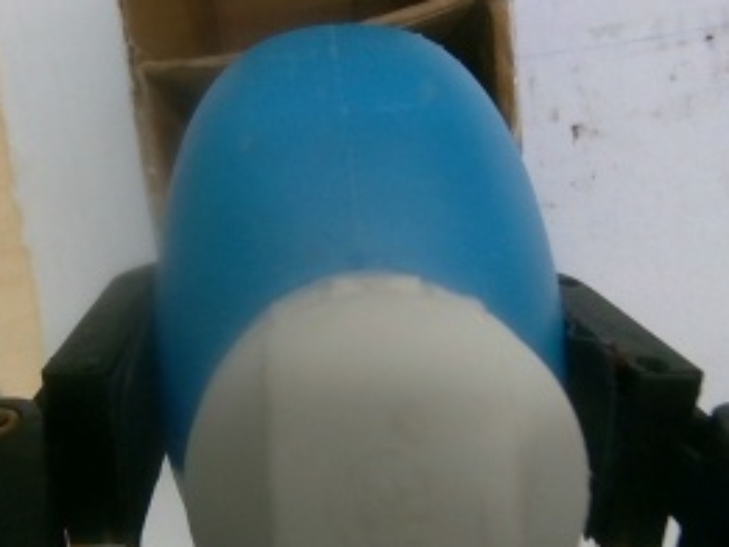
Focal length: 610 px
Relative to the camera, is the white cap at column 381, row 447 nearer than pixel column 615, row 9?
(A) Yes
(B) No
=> (A)
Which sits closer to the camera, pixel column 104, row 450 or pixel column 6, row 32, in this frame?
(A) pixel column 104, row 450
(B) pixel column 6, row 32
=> (A)
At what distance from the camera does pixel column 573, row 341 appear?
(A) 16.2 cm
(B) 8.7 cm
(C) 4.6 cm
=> (B)
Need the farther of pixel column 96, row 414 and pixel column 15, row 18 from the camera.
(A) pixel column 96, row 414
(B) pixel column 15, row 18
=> (B)
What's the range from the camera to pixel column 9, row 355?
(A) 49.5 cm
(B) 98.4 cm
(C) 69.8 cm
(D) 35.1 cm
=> (D)
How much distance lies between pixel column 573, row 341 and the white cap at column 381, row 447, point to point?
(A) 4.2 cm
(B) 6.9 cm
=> (A)
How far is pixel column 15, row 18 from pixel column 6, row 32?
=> 0.9 cm
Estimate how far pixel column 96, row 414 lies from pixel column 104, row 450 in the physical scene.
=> 0.5 cm
